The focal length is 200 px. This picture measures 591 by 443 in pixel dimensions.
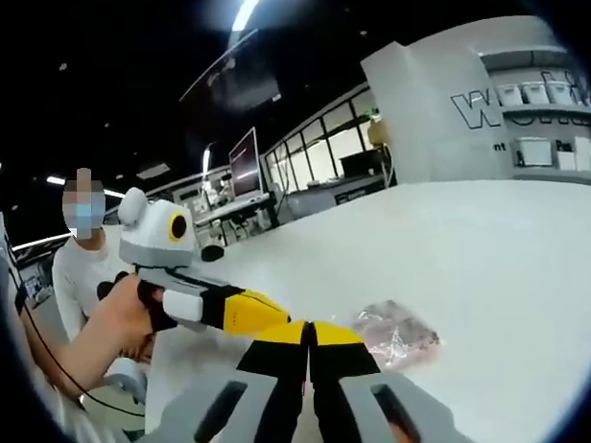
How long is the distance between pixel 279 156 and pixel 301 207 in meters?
3.383

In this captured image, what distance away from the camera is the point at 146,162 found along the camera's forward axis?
12.286 ft

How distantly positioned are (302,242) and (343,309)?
1.009ft

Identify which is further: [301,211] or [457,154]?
[301,211]

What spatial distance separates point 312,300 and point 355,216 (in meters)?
0.437

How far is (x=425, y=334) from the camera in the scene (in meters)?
0.128

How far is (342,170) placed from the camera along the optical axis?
3818 mm

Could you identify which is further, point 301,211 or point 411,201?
point 301,211

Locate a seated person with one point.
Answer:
(81, 268)

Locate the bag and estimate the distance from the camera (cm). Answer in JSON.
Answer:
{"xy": [396, 336], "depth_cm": 14.1}

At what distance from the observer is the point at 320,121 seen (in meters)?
4.218

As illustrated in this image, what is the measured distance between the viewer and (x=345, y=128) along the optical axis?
12.226 ft

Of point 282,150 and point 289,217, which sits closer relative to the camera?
point 289,217

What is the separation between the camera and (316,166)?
476.7 centimetres

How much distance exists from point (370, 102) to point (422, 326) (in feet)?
12.653

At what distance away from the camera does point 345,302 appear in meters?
0.217

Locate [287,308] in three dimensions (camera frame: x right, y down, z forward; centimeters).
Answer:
(-1.1, 10.9, 23.9)

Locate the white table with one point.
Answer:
[484, 258]

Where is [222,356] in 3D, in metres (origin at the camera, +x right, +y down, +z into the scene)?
(-0.079, 0.140, 0.169)

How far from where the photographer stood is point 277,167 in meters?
5.677
